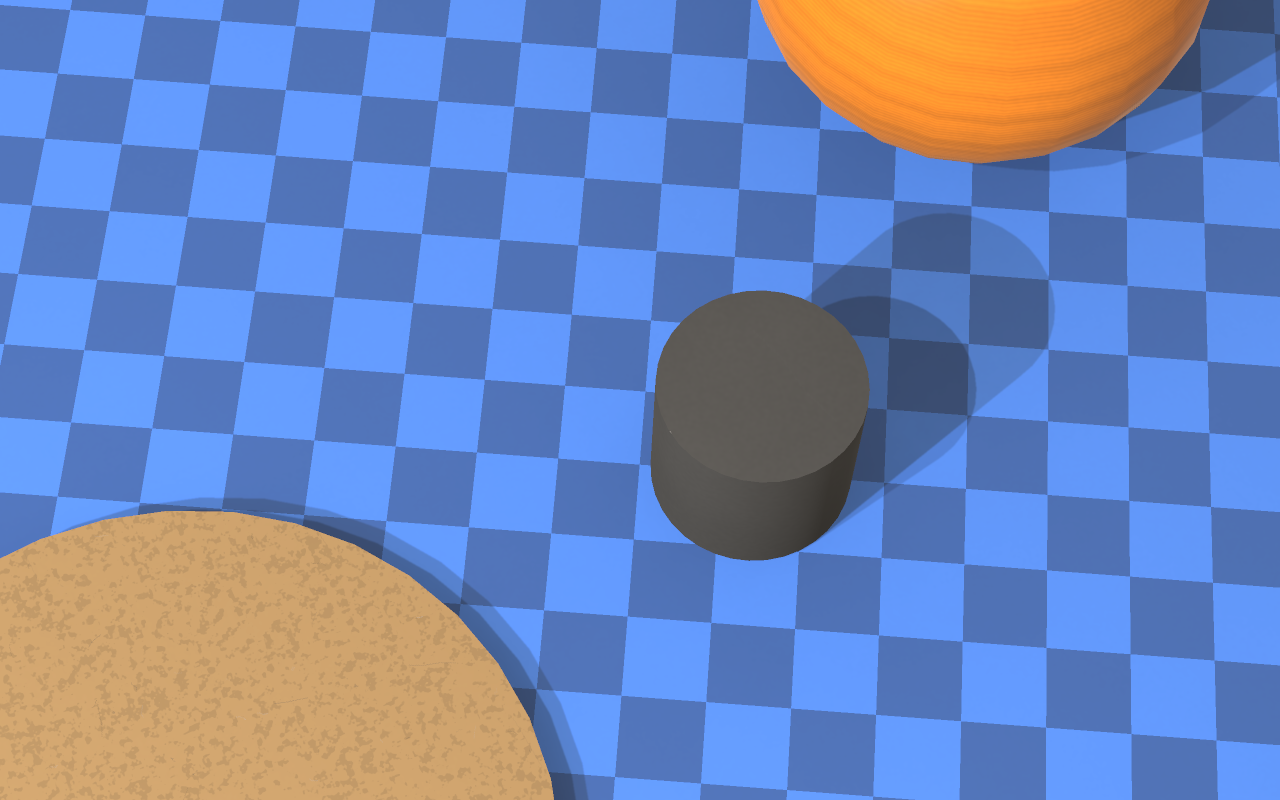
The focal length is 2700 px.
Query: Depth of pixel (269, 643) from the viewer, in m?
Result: 0.354 m.
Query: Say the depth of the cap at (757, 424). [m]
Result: Roughly 0.345 m.
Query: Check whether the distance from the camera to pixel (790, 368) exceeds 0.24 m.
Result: yes
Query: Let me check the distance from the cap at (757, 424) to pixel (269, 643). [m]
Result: Approximately 0.070 m.
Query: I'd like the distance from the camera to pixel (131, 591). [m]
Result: It's 0.357 m away.
